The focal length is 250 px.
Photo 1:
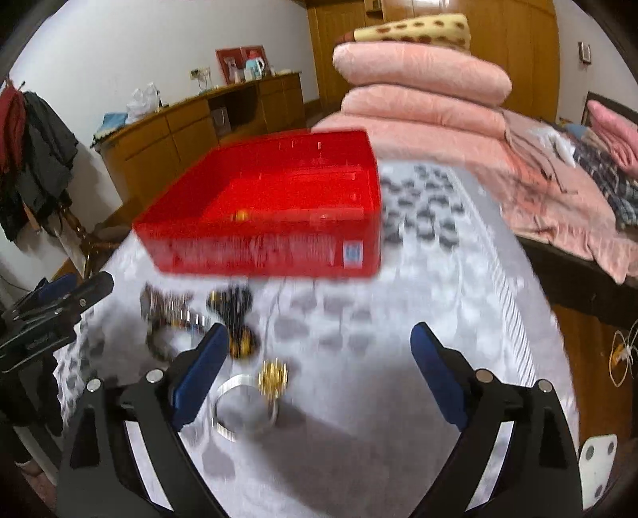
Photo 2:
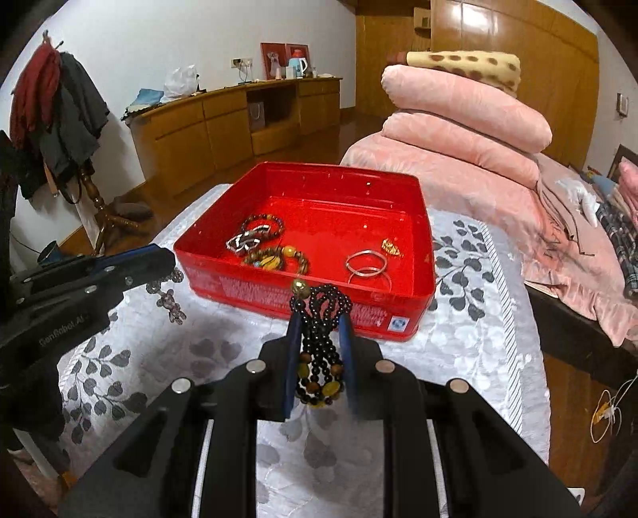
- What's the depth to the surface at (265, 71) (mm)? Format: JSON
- {"answer_mm": 1885}
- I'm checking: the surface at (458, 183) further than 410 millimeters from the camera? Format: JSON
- {"answer": true}
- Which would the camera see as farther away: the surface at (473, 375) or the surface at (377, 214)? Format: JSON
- {"answer": "surface at (377, 214)"}
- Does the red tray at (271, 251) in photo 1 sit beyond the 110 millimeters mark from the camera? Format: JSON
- {"answer": true}
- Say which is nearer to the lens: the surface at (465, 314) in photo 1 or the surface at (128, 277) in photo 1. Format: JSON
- {"answer": "surface at (465, 314) in photo 1"}
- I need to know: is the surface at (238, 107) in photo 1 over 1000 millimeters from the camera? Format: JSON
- {"answer": true}
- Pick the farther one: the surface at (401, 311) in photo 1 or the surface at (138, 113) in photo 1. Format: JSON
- {"answer": "surface at (138, 113) in photo 1"}
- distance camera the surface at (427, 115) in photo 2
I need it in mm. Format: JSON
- {"answer_mm": 697}
